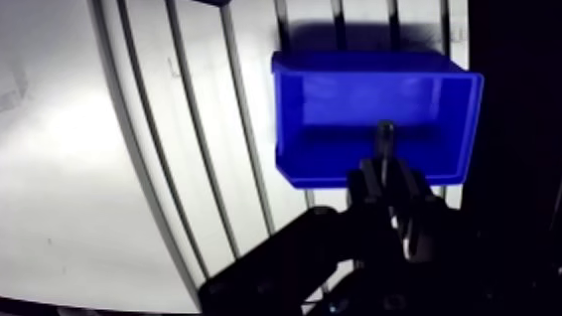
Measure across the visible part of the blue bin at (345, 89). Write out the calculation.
True size ≈ 17.3 cm
Edges: (277, 121), (478, 115)
Size in pixels = √((478 - 277)² + (121 - 115)²) = 201 px
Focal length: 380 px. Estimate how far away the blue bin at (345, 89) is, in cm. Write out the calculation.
Depth = focal length × true size / size in pixels = 380 × 17.3 / 201 = 32.7 cm
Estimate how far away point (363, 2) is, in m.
0.324
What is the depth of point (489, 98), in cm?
136.3
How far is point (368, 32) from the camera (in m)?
0.336
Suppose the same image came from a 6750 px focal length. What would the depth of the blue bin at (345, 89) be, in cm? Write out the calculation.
Depth = focal length × true size / size in pixels = 6750 × 17.3 / 201 = 581.0 cm
